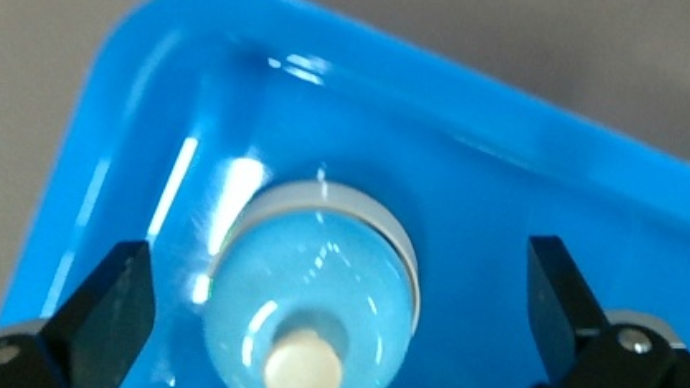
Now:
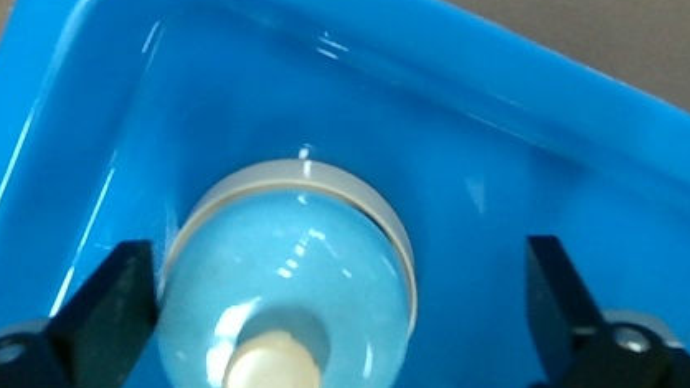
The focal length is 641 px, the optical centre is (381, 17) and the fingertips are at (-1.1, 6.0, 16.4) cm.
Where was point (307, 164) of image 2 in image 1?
[325, 186]
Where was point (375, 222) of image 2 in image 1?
[382, 234]
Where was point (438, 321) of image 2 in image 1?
[438, 312]
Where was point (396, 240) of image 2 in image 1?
[400, 247]
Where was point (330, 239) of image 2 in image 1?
[344, 251]
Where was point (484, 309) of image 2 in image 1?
[480, 302]
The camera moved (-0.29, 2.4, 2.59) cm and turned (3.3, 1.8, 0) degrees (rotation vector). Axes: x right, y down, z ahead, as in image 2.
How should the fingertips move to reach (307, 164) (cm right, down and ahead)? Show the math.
In image 1: (325, 186)
Lens distortion: small
With the camera's turn undone = (325, 186) rotated by (-3.3, -1.8, 0) degrees = (304, 227)
Shift in y = 227 − 164 = 63 px
Pixels from centre = 227 − 17 = 210 px
Depth = (focal length × move down − pixels from centre × move ahead) / shift = (641 × 2.4 − 210 × 2.59) / 63 = (1538.4 − 543.9) / 63 = 994.5 / 63 = 15.8 cm
Right of the camera = (x − centre x) × depth / focal length = (307 − 381) × 15.8 / 641 = -1.8 cm
Down from the camera = (y − centre y) × depth / focal length = (164 − 17) × 15.8 / 641 = 3.6 cm
From the fingertips = (right, down, depth) − fingertips = (-1.8, 3.6, 15.8) − (-1.1, 6.0, 16.4) = (-0.7, -2.4, -0.6) cm
Between the fingers? no
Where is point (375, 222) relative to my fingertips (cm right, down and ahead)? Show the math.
In image 1: (382, 234)
Lens distortion: small
With the camera's turn undone = (382, 234) rotated by (-3.3, -1.8, 0) degrees = (362, 276)
Shift in y = 276 − 222 = 54 px
Pixels from centre = 276 − 17 = 259 px
Depth = (focal length × move down − pixels from centre × move ahead) / shift = (641 × 2.4 − 259 × 2.59) / 54 = (1538.4 − 670.81) / 54 = 867.59 / 54 = 16.1 cm
Right of the camera = (x − centre x) × depth / focal length = (375 − 381) × 16.1 / 641 = -0.2 cm
Down from the camera = (y − centre y) × depth / focal length = (222 − 17) × 16.1 / 641 = 5.1 cm
From the fingertips = (right, down, depth) − fingertips = (-0.2, 5.1, 16.1) − (-1.1, 6.0, 16.4) = (0.9, -0.9, -0.3) cm
Between the fingers? yes
